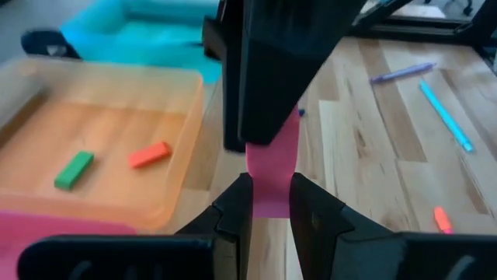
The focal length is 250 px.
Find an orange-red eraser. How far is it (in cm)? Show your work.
Position in the image: (149, 154)
Edges: (129, 162), (170, 147)
Span in the image = sqrt((170 - 129)^2 + (162 - 147)^2) = 44 px
Physical span: about 5.0 cm
Distance = focal length * physical span / span in the image = 250 * 5.0 / 44 = 28.4 cm
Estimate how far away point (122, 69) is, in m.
0.325
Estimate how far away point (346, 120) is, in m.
0.357
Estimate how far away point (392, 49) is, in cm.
47.6
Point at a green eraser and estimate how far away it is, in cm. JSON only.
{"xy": [74, 170], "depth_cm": 28.5}
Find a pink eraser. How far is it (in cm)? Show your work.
Position in the image: (272, 164)
Edges: (246, 160), (295, 163)
Span in the image = sqrt((295 - 246)^2 + (163 - 160)^2) = 49 px
Physical span: about 2.0 cm
Distance = focal length * physical span / span in the image = 250 * 2.0 / 49 = 10.2 cm
